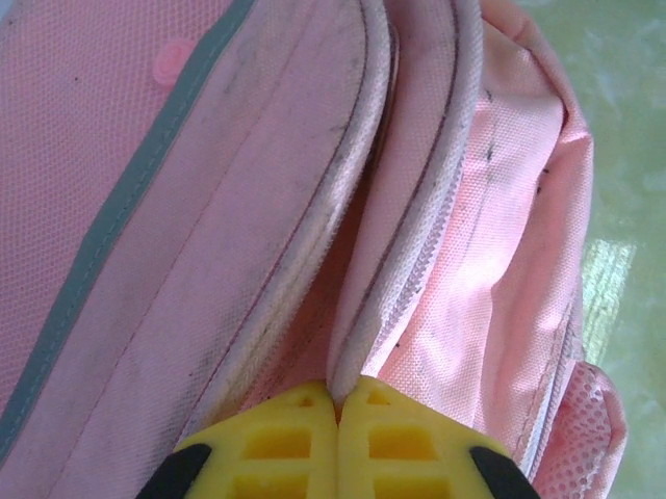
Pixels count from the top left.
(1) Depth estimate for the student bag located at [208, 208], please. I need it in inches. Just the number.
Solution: 3.8
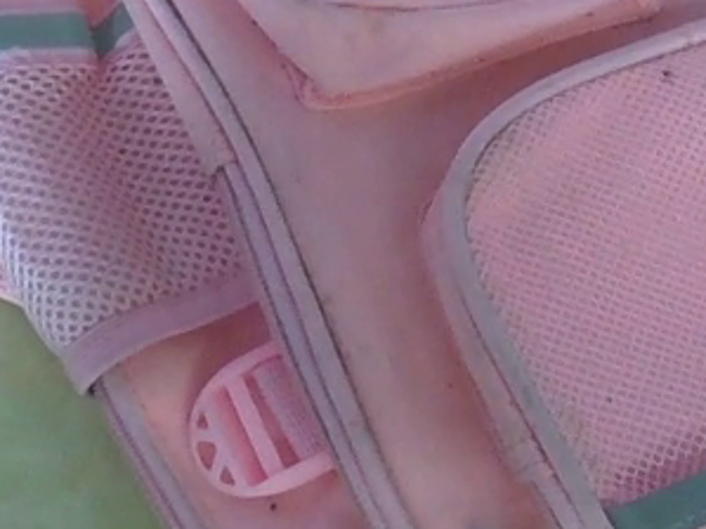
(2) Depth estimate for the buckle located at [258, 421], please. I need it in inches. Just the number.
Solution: 8.1
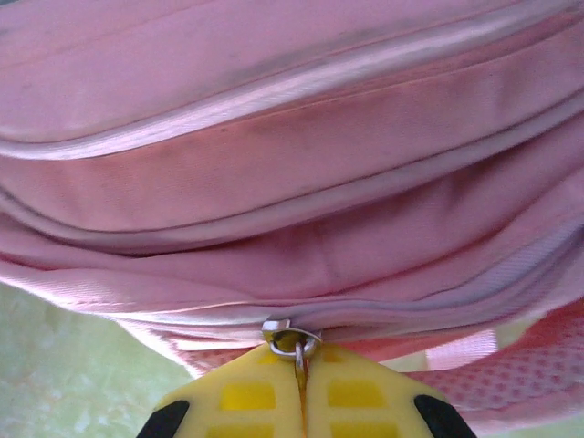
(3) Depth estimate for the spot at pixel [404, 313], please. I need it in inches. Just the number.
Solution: 3.2
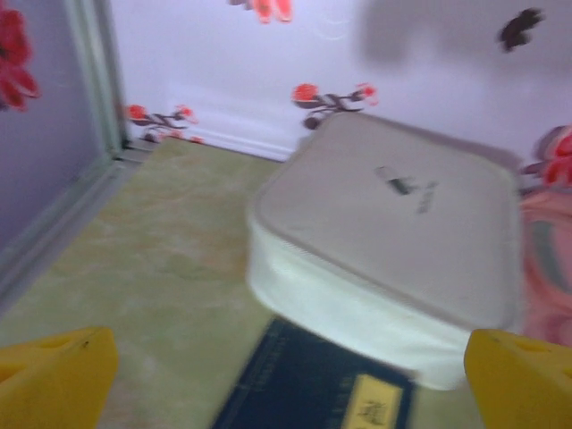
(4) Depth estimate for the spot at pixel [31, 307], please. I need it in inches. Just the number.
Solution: 11.6
